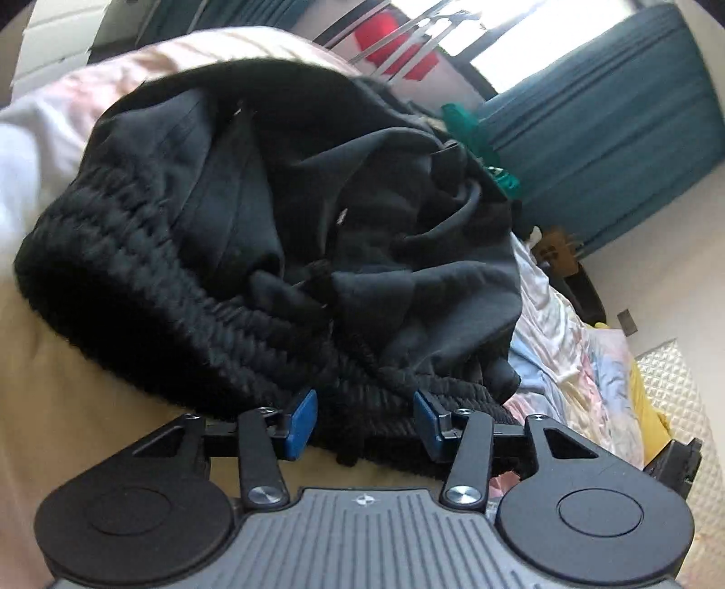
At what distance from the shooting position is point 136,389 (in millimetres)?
148

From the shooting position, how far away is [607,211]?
1.827 meters

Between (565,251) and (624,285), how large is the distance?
1.624 feet

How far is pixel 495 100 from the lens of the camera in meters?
1.556

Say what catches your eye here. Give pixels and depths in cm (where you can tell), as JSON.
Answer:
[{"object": "ribbed elastic waistband", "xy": [150, 295]}, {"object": "green garment", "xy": [471, 132], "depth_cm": 156.5}, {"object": "black garment", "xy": [316, 217], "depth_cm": 26.9}]

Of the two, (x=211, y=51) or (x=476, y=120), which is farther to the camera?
(x=476, y=120)

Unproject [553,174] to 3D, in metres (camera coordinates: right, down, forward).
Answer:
(1.181, -0.869, 1.762)

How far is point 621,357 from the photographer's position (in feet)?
3.813

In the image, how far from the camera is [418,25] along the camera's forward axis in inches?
40.38

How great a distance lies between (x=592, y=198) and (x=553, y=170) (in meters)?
0.362

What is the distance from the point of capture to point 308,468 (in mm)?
197

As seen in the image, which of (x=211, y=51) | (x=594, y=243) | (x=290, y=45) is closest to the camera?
(x=211, y=51)

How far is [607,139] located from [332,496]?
237.0cm

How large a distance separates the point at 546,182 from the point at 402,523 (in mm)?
2261

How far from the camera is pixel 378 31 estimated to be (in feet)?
3.583

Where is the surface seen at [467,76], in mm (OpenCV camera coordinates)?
(619, -1432, 1624)

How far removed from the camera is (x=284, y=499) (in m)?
0.060

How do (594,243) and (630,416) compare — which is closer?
(630,416)
